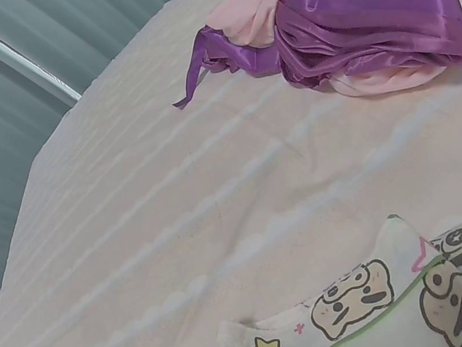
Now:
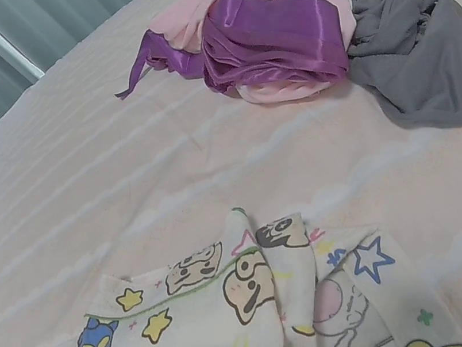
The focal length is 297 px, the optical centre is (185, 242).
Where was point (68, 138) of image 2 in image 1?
[125, 158]
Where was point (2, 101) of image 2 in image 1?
[42, 127]
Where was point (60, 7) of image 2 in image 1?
[85, 28]
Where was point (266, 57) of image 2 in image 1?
[372, 40]
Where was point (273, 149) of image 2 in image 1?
[401, 149]
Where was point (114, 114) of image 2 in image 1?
[175, 126]
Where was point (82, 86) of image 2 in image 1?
[128, 101]
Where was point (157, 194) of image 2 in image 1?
[260, 215]
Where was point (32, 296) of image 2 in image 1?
[113, 341]
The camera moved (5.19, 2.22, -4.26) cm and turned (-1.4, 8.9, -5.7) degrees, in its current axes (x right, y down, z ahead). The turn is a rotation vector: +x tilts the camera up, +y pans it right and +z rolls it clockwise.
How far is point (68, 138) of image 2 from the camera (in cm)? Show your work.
Match in image 1: (125, 158)
Lens distortion: too large to triangulate
Depth by eye ~ 49.1 cm
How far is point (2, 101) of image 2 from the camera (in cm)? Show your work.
Match in image 1: (42, 127)
Lens distortion: too large to triangulate
Depth by eye ~ 135.8 cm
